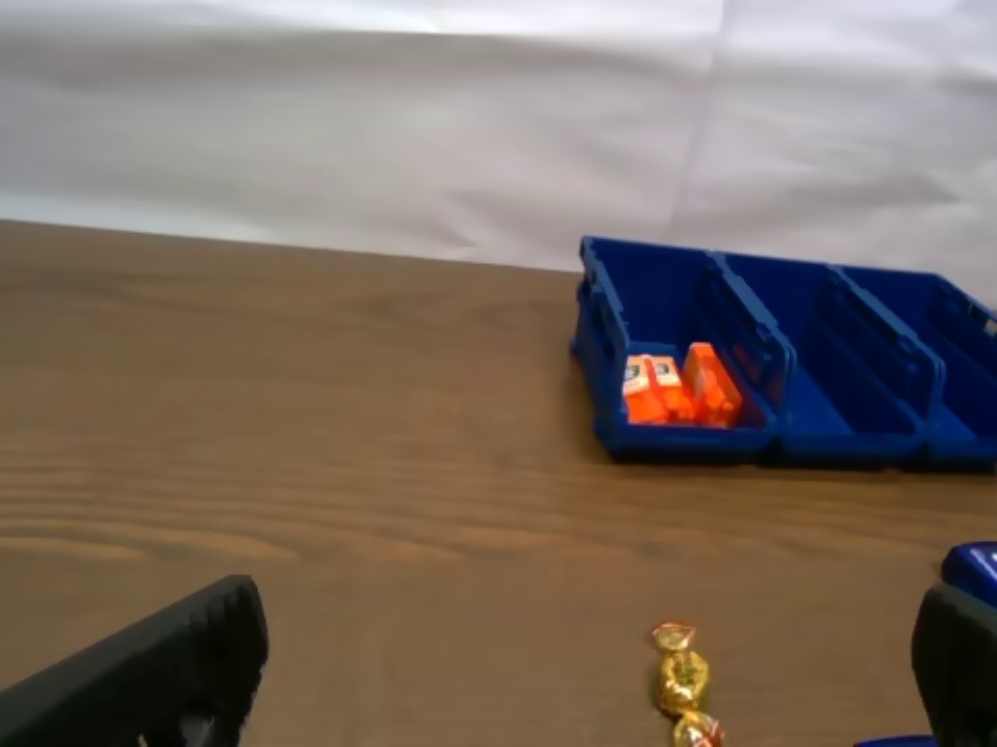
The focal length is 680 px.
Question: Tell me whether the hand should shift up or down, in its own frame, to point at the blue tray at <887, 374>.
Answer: To aim directly at the blue tray at <887, 374>, the end effector must shift, in its own frame, down.

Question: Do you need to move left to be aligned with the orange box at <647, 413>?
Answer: No

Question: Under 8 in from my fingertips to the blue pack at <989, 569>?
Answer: No

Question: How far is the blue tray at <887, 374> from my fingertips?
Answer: Around 39.7 cm, I'd say.

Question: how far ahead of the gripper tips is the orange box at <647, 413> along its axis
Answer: Roughly 28.2 cm ahead of the tips.

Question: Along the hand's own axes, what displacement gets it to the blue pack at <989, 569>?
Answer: It's 19.4 cm right, 16.1 cm down and 19.6 cm forward in the gripper's frame.

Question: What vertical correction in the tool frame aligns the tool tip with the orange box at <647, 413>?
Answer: Move 12.7 cm down.

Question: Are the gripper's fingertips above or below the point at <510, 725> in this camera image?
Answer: In the camera image, the gripper's fingertips are above the point at <510, 725>.

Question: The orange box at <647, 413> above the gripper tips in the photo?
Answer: Yes.

